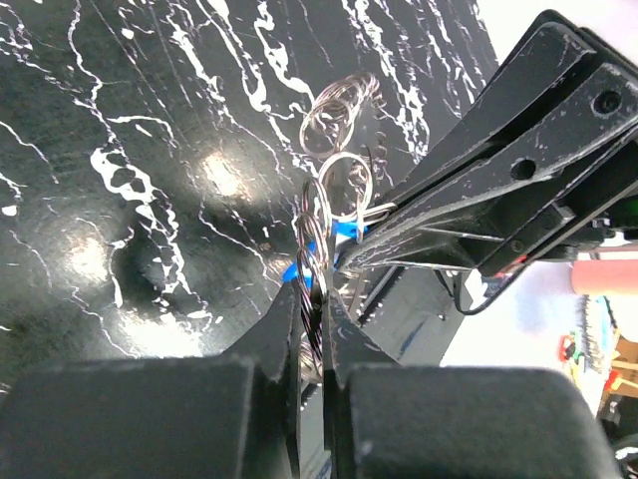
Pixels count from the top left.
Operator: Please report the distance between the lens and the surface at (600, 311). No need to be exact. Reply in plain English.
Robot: Along the camera's viewing axis, the surface at (600, 311) is 80 centimeters out.
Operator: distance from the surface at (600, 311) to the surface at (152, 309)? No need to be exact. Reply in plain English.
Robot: The segment joining the surface at (600, 311) and the surface at (152, 309) has a length of 89 centimeters.
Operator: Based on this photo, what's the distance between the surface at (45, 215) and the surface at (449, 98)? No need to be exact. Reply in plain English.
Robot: From the surface at (45, 215) to the surface at (449, 98) it is 46 centimeters.
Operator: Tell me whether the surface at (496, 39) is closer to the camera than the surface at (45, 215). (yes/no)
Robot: No
